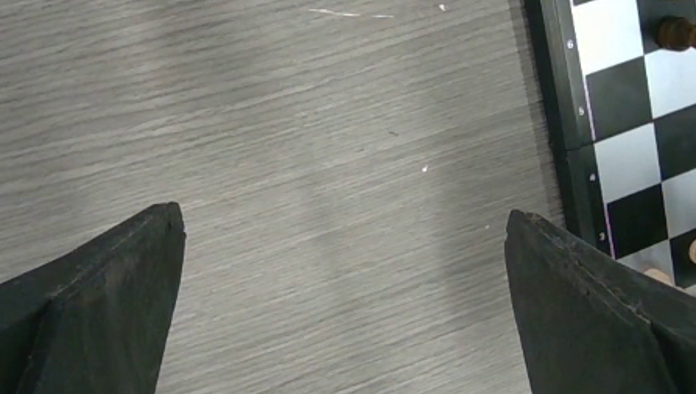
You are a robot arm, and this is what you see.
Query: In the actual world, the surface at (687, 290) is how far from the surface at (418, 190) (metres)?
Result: 0.158 metres
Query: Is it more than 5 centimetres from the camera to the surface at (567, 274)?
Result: yes
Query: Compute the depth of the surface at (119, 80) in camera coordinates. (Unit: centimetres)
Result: 26.5 centimetres
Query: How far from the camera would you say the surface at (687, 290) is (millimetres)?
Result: 352 millimetres
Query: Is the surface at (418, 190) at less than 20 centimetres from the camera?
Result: no
